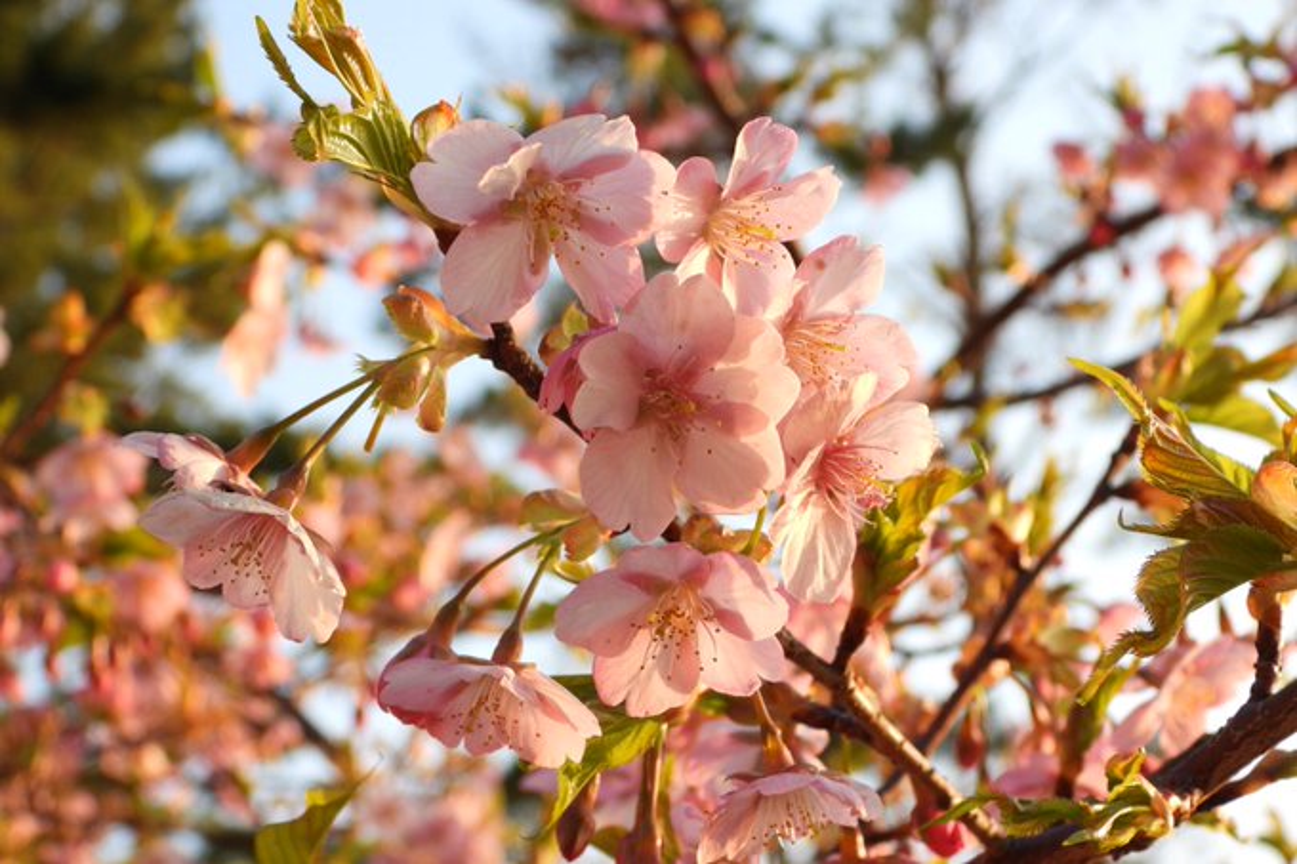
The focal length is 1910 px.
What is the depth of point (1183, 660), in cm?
31.5
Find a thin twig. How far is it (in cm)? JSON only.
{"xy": [1017, 597], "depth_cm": 33.1}
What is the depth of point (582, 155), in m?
0.262
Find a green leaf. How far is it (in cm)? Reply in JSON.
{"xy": [908, 525], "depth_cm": 27.8}
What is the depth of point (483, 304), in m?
0.252
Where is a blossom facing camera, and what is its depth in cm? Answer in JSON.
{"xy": [681, 409], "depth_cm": 25.9}
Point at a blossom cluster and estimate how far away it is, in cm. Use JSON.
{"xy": [647, 430], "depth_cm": 25.9}
